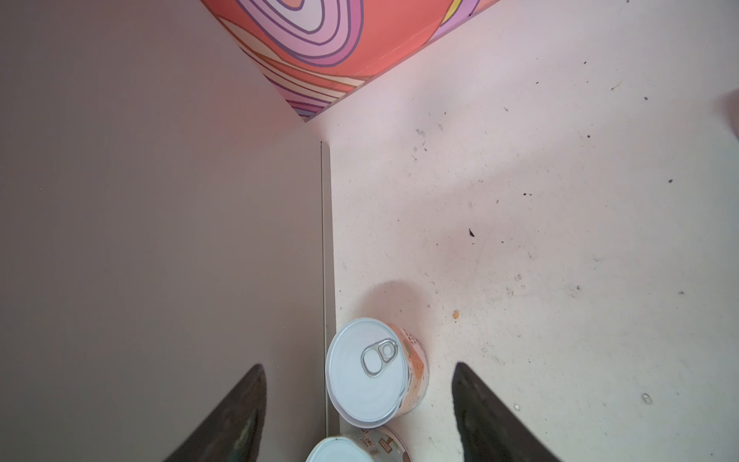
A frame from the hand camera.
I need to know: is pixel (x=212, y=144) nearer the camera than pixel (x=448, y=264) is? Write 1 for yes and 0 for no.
1
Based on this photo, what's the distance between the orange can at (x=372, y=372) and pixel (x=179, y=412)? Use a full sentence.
distance from the orange can at (x=372, y=372) to pixel (x=179, y=412) is roughly 13.0 cm
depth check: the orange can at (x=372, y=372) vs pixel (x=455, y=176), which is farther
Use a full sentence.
From the camera's viewpoint, the farther of the orange can at (x=372, y=372) and pixel (x=455, y=176) is pixel (x=455, y=176).
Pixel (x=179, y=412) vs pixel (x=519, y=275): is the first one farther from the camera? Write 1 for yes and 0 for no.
0
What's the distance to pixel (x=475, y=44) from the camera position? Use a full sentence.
Pixel (x=475, y=44) lies at roughly 36.3 cm from the camera.
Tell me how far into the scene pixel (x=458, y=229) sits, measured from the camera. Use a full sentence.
From where the picture was taken, pixel (x=458, y=229) is about 27.8 cm away.
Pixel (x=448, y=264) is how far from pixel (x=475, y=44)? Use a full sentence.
The direct distance between pixel (x=475, y=44) and pixel (x=448, y=264) works out to 30.3 cm.
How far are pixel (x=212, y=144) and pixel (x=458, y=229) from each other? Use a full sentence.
Pixel (x=212, y=144) and pixel (x=458, y=229) are 25.1 cm apart.
